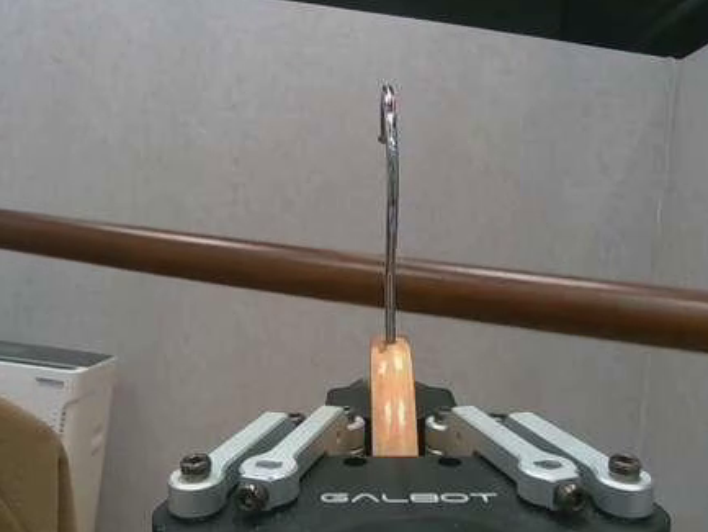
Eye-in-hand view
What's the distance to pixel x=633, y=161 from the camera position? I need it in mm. Roughly 2012 mm.
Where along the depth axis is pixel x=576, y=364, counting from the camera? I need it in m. Its depth is about 2.011 m.
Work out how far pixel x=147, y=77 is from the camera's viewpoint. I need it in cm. About 194.2 cm.
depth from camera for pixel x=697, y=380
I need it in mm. Its depth is about 1728 mm.
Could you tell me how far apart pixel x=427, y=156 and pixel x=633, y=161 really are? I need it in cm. ~65.6 cm
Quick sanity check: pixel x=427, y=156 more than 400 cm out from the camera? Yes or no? no
